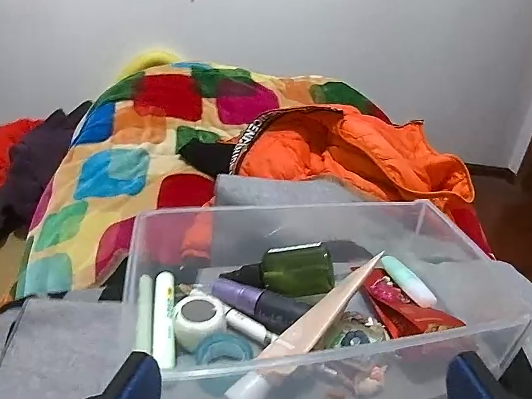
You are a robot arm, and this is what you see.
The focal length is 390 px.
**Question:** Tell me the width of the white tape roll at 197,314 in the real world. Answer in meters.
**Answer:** Roughly 0.040 meters.

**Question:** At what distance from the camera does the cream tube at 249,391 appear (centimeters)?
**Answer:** Roughly 18.3 centimeters.

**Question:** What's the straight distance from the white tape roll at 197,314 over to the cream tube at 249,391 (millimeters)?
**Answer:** Roughly 100 millimeters.

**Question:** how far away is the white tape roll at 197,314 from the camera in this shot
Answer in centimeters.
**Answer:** Roughly 26.7 centimeters.

